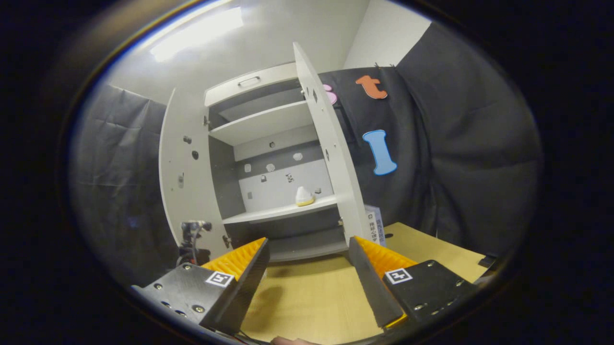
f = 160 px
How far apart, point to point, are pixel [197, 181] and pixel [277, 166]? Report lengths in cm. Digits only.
45.7
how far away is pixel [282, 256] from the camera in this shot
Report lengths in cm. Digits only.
53.6
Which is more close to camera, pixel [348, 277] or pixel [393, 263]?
pixel [393, 263]
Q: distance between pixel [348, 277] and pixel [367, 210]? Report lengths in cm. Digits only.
32.4
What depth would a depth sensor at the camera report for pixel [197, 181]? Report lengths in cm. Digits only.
45.8
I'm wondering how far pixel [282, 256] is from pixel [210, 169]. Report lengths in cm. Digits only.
51.1
